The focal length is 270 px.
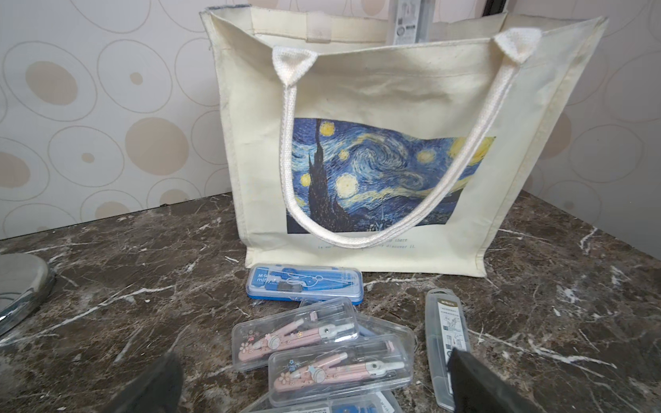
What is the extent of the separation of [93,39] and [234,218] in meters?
0.32

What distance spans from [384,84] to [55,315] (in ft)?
1.51

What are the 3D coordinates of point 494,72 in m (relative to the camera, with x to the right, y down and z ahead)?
(0.136, -0.104, 0.235)

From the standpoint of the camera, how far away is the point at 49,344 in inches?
11.05

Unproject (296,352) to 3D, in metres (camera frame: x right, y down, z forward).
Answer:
(-0.036, 0.138, 0.264)

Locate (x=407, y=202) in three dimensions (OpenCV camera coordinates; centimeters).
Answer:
(10.2, -0.4, 36.6)

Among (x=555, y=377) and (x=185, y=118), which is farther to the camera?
(x=185, y=118)

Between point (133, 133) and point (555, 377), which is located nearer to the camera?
point (555, 377)

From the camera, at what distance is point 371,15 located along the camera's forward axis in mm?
562

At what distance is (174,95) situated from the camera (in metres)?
0.47

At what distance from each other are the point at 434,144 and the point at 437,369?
22.2 centimetres

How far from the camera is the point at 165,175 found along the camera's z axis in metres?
0.52

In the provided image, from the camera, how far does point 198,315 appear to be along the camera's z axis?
0.32 m

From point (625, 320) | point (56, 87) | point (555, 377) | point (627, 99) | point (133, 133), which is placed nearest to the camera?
point (555, 377)

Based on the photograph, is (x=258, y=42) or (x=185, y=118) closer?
(x=258, y=42)

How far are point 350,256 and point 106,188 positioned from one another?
1.538ft

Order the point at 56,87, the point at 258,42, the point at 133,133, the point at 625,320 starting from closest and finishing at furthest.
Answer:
1. the point at 258,42
2. the point at 625,320
3. the point at 56,87
4. the point at 133,133

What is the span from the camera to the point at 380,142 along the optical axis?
0.31 metres

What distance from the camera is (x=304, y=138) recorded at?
11.89 inches

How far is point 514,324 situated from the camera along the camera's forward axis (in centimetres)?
34.5

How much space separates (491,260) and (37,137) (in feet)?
2.44

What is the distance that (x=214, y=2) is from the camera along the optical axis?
432mm

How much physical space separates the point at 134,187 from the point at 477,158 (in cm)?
57.9
